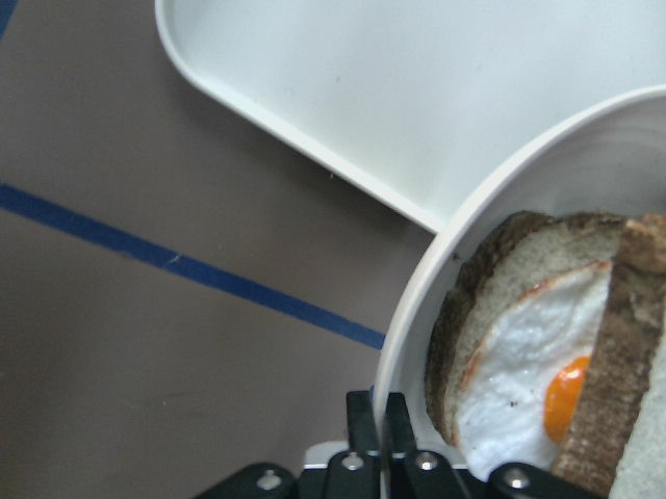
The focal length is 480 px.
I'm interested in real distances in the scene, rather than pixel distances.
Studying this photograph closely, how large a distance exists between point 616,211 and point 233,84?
0.564 ft

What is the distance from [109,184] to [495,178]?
0.160 meters

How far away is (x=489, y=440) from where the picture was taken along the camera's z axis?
168 millimetres

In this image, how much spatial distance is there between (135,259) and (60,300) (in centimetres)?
3.6

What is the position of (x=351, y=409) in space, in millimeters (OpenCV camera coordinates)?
(5, 48, 146)

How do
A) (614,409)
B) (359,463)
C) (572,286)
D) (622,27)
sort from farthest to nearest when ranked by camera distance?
(622,27), (572,286), (614,409), (359,463)

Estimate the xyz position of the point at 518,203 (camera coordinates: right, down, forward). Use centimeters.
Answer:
(6.6, -1.7, 17.4)

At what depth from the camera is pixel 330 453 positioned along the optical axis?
0.123 m

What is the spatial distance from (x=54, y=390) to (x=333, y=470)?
168 mm

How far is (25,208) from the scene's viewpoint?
0.656 ft

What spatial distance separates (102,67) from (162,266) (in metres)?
0.089

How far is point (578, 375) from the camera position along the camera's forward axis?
0.165 meters

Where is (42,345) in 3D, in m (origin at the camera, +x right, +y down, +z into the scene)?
(-0.130, 0.042, 0.214)

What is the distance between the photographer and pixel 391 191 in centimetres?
26.2

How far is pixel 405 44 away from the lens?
24.7cm

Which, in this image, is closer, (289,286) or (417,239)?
(289,286)

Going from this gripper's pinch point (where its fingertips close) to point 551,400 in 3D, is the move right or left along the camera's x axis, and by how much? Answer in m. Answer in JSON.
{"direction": "right", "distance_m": 0.062}

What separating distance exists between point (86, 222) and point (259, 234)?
7.7 cm

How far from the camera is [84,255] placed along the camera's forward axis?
212 mm

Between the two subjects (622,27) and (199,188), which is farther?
(622,27)

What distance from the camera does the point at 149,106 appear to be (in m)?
0.209

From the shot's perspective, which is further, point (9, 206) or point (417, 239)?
point (417, 239)

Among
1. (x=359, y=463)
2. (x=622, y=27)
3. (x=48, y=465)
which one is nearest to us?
(x=359, y=463)

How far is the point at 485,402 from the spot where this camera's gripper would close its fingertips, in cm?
3.9

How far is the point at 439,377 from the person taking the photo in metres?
0.168

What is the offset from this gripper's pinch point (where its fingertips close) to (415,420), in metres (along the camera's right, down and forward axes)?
(0.017, 0.005, 0.017)

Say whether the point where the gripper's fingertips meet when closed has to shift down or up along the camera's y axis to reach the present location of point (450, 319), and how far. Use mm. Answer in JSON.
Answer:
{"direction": "up", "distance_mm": 33}
